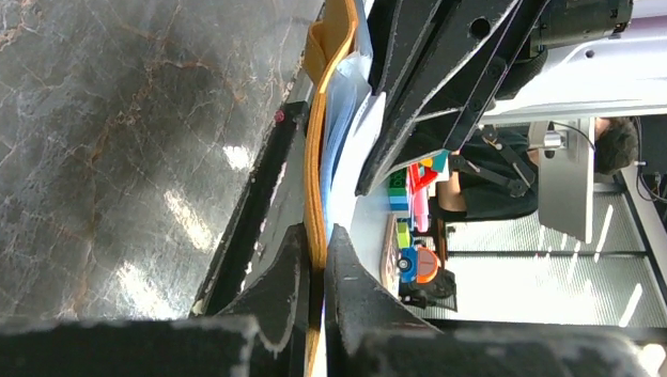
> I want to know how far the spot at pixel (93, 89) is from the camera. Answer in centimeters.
16.0 centimetres
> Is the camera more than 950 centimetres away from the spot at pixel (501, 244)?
No
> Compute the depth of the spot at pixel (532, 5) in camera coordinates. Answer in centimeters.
21.0 centimetres
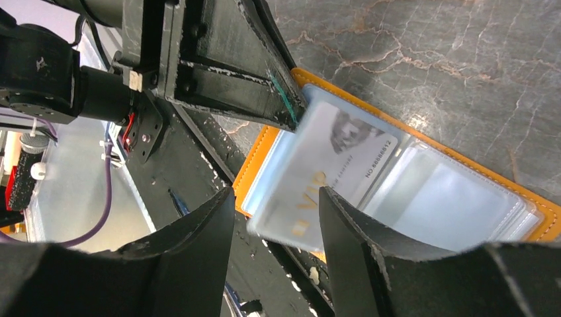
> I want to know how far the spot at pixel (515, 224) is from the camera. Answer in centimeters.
12.9 centimetres
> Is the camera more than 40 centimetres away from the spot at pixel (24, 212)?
Yes
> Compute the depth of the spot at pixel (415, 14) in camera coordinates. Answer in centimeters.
17.2 centimetres
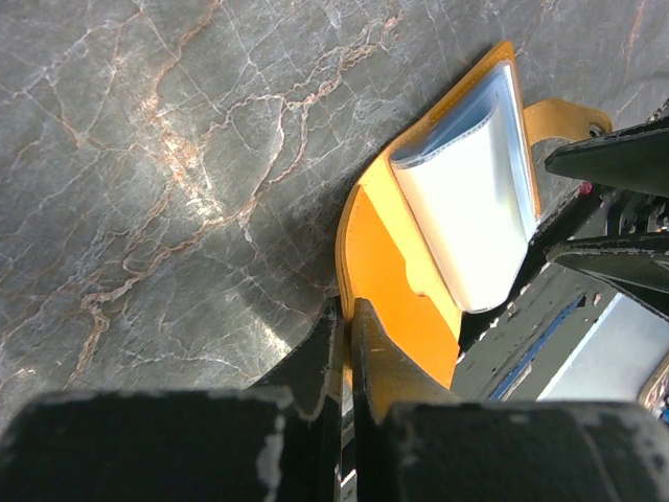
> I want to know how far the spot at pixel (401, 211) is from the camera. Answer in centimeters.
18.3 centimetres
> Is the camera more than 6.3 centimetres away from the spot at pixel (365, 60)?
Yes
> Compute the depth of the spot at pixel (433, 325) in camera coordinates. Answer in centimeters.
20.2 centimetres
